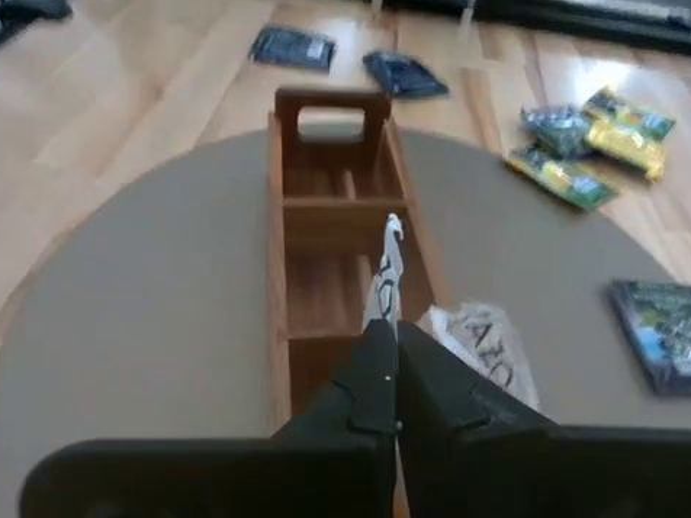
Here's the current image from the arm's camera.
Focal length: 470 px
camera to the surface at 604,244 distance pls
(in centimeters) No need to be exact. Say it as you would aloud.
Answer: thirty-one centimetres
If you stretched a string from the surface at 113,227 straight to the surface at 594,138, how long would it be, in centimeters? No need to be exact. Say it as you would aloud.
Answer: thirty-seven centimetres
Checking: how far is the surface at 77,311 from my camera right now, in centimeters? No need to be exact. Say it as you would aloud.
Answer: twenty-three centimetres
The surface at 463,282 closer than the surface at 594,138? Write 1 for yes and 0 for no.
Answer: 1
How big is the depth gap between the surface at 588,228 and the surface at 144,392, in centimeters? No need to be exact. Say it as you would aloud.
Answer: eleven centimetres
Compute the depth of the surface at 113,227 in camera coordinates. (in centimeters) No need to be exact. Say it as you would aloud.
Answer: twenty-seven centimetres
